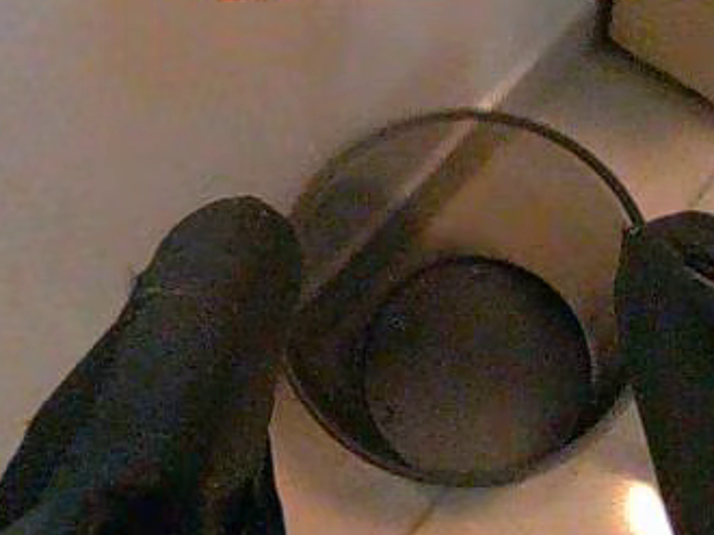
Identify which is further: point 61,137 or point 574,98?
point 574,98

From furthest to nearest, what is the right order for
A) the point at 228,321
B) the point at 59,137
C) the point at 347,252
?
the point at 347,252, the point at 59,137, the point at 228,321

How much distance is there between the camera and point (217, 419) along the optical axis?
0.07 metres

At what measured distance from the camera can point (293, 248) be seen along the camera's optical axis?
105mm

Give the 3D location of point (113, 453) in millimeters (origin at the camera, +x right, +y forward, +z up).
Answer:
(-17, 64, -13)

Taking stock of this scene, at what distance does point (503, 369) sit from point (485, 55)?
278mm

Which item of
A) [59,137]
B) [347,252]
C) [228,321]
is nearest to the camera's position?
[228,321]

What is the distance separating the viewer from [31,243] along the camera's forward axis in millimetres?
440

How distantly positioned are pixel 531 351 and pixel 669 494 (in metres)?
0.72

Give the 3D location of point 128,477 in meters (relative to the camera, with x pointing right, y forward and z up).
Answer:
(-0.016, 0.062, -0.014)

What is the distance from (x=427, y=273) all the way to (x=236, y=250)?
2.446ft

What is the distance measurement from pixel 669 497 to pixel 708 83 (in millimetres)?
829

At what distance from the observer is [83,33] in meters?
0.37

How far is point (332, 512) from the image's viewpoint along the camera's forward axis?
2.577 ft

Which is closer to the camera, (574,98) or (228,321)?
(228,321)

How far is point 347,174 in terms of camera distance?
65.7 centimetres

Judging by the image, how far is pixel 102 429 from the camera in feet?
0.22

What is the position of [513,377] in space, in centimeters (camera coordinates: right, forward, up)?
(13.9, 79.3, -9.7)

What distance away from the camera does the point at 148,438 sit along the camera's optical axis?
0.07m

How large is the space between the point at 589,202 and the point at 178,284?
0.65 metres

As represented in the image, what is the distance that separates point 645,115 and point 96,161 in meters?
0.58

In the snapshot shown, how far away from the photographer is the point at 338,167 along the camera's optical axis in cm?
63.3
